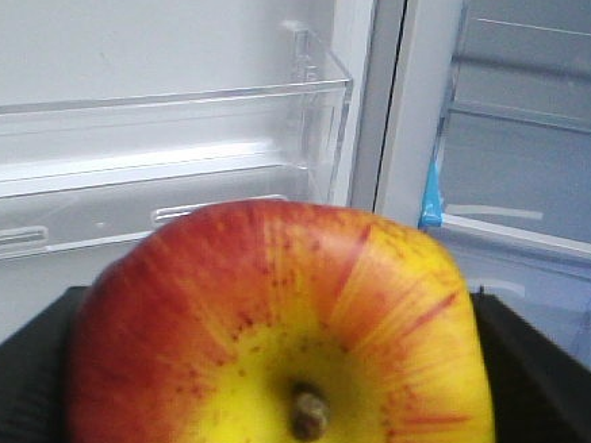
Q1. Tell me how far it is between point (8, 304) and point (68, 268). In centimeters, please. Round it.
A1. 9 cm

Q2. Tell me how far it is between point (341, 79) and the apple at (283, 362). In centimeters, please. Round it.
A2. 34 cm

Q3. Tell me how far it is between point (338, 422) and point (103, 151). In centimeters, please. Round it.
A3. 36 cm

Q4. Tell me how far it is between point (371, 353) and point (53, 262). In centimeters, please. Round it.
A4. 32 cm

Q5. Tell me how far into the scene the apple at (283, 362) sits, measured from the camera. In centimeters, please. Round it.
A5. 9 cm

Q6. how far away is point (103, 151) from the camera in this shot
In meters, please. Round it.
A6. 0.41 m

